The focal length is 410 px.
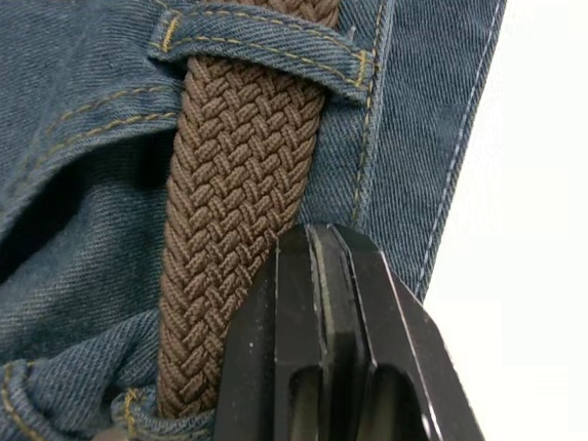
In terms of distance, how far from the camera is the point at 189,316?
0.258ft

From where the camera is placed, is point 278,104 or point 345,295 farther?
point 278,104

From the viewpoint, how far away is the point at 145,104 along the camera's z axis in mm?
84

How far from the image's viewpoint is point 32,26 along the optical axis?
10.8 cm

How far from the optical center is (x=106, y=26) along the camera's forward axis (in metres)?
0.09

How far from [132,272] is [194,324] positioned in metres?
0.02

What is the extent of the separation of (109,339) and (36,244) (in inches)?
1.12

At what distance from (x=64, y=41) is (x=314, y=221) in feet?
0.26

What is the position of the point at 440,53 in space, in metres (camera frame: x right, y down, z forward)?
(0.039, -0.044, 0.104)

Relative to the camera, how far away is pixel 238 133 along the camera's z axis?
0.275 ft

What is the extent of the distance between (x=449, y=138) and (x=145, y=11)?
80 millimetres

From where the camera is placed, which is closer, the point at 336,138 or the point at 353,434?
the point at 353,434

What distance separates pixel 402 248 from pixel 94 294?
0.07m

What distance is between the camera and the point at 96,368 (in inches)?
3.04

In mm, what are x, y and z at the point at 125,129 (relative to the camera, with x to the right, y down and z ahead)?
(-34, -18, 82)

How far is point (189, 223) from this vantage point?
8.1 centimetres

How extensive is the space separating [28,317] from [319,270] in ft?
0.20

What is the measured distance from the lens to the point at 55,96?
9.4 centimetres

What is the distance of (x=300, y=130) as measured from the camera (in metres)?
0.09

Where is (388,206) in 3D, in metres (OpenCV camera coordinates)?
(0.023, -0.003, 0.098)
